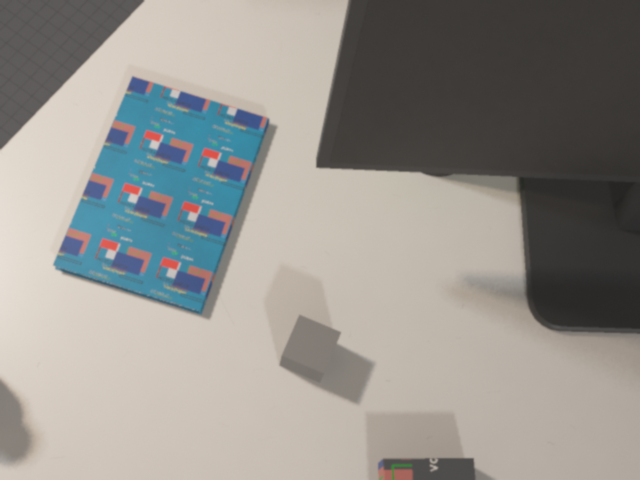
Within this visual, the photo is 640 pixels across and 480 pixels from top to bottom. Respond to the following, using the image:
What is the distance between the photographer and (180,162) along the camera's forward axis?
0.817 metres

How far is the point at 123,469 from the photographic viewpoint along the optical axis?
0.737m

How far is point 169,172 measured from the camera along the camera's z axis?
813 mm

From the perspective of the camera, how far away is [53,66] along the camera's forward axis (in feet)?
5.262

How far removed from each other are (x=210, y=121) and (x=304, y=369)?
0.234 metres

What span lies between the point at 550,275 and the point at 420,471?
20.6 cm

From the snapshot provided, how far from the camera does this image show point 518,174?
27.66 inches

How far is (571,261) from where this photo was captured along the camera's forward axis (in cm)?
82.0

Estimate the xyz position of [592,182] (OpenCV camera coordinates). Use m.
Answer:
(0.240, -0.051, 0.848)

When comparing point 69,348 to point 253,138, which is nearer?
point 69,348

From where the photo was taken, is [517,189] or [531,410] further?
[517,189]

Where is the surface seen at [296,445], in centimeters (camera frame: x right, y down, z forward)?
(-1.8, 16.2, 75.6)

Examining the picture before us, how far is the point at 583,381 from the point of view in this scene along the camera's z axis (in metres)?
0.795

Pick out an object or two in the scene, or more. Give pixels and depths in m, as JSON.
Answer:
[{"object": "book", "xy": [163, 195], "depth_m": 0.806}]

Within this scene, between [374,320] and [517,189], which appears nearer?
[374,320]

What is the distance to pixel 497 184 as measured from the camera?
850mm

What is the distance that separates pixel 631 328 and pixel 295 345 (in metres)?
0.286
